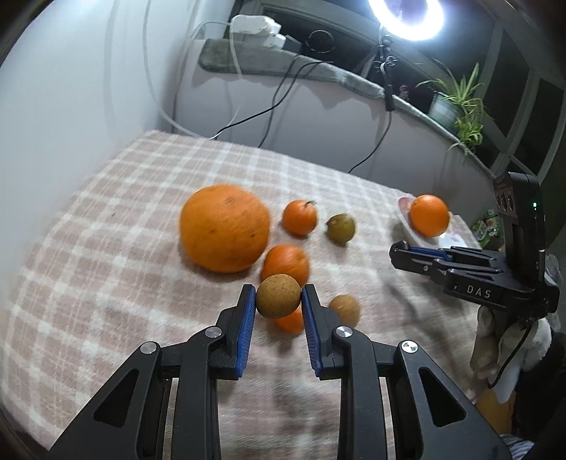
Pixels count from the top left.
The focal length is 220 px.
> Which object has the greater depth, the mid-size tangerine at x=285, y=264 or the green plum at x=340, y=228?
the green plum
> farther from camera: the stemmed tangerine at x=299, y=218 or the small brown round fruit at x=278, y=295?
the stemmed tangerine
> How wide do my fingers need to spread to hold the stemmed tangerine at x=299, y=218? No need to be exact.
37mm
